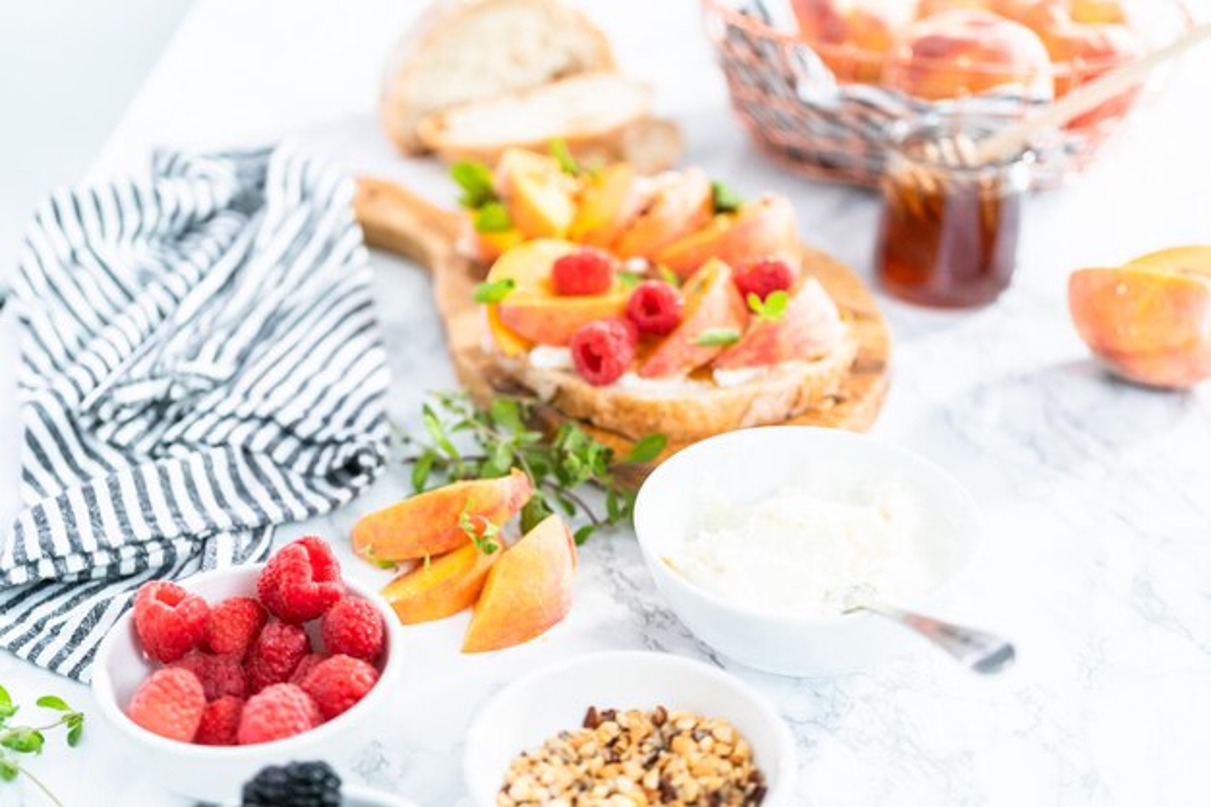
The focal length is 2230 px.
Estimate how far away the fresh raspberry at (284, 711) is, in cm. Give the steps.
Edges: (236, 736), (322, 717)
True size ≈ 2.8 cm
Apparent size = √((322 − 236)² + (736 − 717)²) = 88 px
Distance = focal length × true size ÷ apparent size = 2230 × 2.8 ÷ 88 = 71.0 cm
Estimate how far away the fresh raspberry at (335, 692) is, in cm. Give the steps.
Edges: (319, 711), (376, 668)
True size ≈ 2.3 cm
Apparent size = √((376 − 319)² + (711 − 668)²) = 71 px
Distance = focal length × true size ÷ apparent size = 2230 × 2.3 ÷ 71 = 72.2 cm
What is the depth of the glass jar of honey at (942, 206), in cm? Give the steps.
Edges: (951, 127), (951, 309)
True size ≈ 8.3 cm
Apparent size = 309 − 127 = 182 px
Distance = focal length × true size ÷ apparent size = 2230 × 8.3 ÷ 182 = 101.7 cm
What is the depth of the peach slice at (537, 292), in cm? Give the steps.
Edges: (512, 249), (601, 319)
True size ≈ 4.7 cm
Apparent size = √((601 − 512)² + (319 − 249)²) = 113 px
Distance = focal length × true size ÷ apparent size = 2230 × 4.7 ÷ 113 = 92.8 cm
